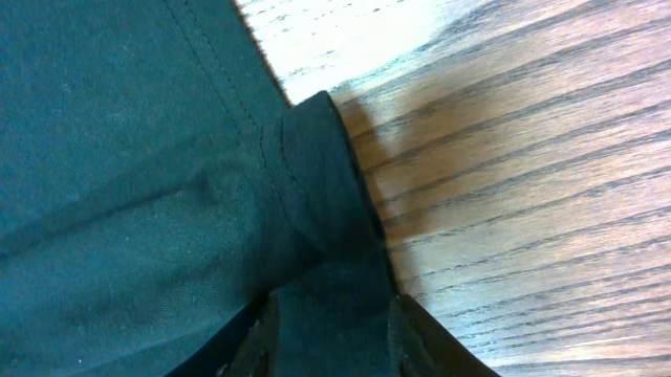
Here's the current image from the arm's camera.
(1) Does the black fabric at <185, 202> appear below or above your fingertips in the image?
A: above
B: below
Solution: A
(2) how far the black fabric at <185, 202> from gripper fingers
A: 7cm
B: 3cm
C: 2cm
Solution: A
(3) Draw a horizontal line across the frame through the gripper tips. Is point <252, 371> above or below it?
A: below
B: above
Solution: A
